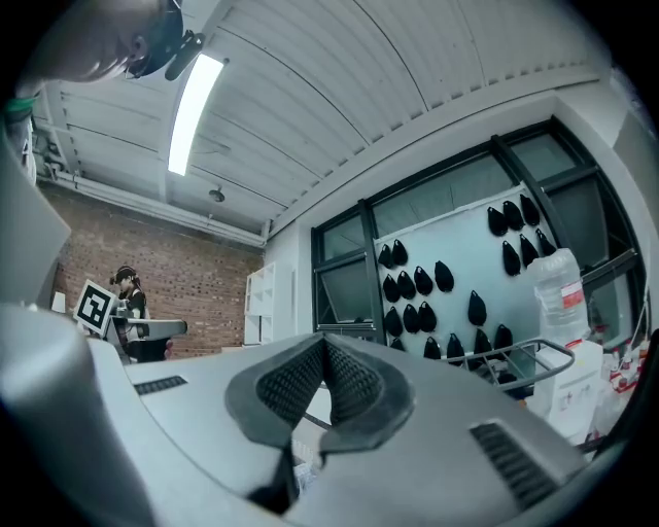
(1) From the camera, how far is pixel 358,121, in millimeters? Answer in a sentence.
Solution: From the viewpoint of this photo, pixel 358,121 is 1248 mm away.
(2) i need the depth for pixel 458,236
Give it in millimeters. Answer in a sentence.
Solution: The distance from the camera to pixel 458,236 is 1143 mm.
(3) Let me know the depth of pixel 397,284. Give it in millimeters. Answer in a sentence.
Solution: Relative to the camera, pixel 397,284 sits at a depth of 1416 mm.
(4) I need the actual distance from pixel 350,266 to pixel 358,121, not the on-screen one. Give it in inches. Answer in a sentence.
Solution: The straight-line distance between pixel 350,266 and pixel 358,121 is 64.0 in.
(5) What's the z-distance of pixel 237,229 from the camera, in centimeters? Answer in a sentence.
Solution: Pixel 237,229 is at a depth of 230.0 cm.
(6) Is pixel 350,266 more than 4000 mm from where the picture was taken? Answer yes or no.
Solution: No.
